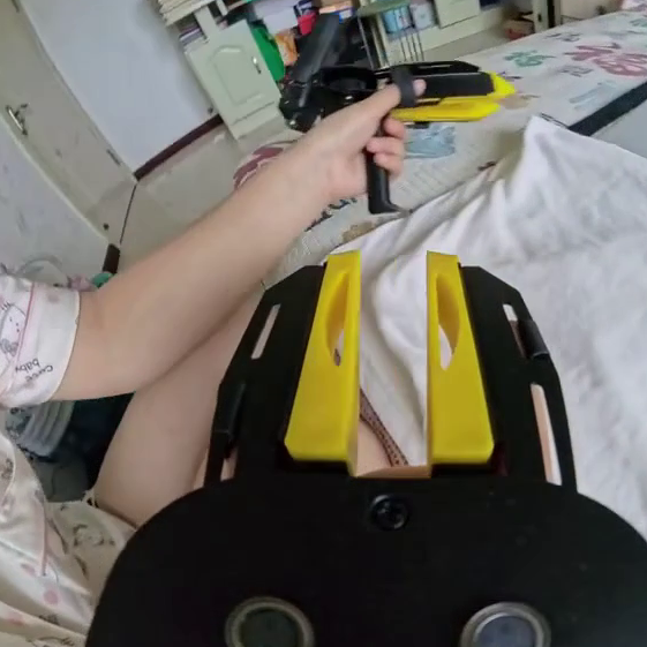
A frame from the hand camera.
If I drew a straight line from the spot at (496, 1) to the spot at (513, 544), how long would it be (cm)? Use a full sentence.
The spot at (513, 544) lies at a distance from the spot at (496, 1) of about 383.8cm.
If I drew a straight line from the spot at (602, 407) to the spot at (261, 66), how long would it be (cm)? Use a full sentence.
The spot at (261, 66) lies at a distance from the spot at (602, 407) of about 280.4cm.
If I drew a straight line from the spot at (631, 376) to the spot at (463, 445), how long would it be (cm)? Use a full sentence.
The spot at (463, 445) lies at a distance from the spot at (631, 376) of about 25.3cm.
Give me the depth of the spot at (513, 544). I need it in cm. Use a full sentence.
The distance between the lens and the spot at (513, 544) is 4.0cm.
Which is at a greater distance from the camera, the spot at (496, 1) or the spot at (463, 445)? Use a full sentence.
Measured from the camera, the farther of the spot at (496, 1) and the spot at (463, 445) is the spot at (496, 1).
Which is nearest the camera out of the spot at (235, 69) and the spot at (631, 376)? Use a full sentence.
Comparing the spot at (235, 69) with the spot at (631, 376), the nearer to the camera is the spot at (631, 376).
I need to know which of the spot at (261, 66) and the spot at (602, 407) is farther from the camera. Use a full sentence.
When the spot at (261, 66) and the spot at (602, 407) are compared by camera distance, the farther is the spot at (261, 66).
